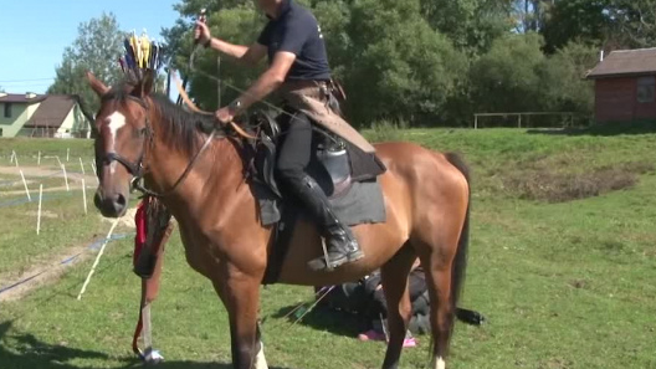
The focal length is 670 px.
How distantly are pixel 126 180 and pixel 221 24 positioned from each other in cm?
4902

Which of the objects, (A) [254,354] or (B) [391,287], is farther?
(B) [391,287]

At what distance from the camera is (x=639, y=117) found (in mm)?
35971

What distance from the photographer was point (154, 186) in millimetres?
4595

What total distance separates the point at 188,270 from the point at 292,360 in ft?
14.9

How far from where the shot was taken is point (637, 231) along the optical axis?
14764 mm

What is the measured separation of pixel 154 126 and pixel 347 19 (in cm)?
5042

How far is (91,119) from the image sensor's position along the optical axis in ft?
13.8

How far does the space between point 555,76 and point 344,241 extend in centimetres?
4656

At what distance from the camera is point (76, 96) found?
460cm

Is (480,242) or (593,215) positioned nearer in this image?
(480,242)

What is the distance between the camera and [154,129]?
4.48m

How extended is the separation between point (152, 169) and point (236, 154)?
26.1 inches

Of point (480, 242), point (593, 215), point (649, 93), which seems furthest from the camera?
point (649, 93)

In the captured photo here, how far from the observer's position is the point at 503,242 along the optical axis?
1425 centimetres

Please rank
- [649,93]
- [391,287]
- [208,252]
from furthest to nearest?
[649,93] > [391,287] > [208,252]

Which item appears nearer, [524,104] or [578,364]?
[578,364]

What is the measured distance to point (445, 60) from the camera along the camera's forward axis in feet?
170

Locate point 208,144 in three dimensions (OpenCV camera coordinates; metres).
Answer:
(-0.85, -0.28, 4.74)

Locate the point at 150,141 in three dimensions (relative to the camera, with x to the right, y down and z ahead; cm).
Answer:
(-118, -29, 442)

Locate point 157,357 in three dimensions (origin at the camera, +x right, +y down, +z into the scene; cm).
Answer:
(-161, 163, 626)

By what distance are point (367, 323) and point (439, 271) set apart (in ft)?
6.90

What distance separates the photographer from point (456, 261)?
6.15 metres
